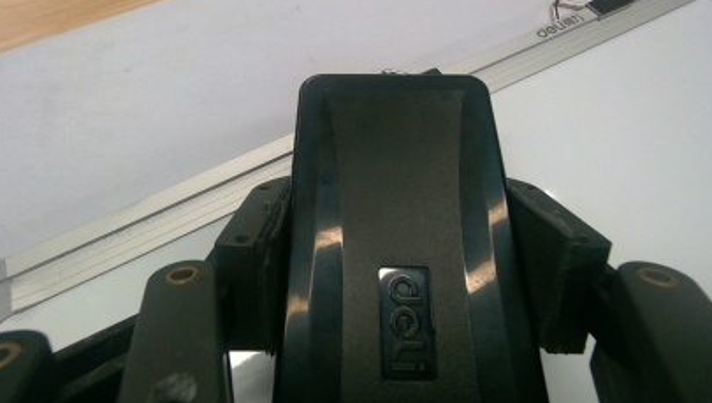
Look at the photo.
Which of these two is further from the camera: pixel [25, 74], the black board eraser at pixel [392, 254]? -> Pixel [25, 74] is further away.
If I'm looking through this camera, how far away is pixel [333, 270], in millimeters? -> It's 77 mm away.
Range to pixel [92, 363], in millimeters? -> About 61 mm from the camera.
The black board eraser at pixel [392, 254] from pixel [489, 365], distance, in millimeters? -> 27 mm or so.
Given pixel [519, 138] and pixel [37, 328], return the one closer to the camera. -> Pixel [37, 328], it seems.
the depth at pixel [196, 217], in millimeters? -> The camera is 115 mm from pixel [196, 217].
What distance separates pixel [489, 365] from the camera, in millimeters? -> Roughly 69 mm.
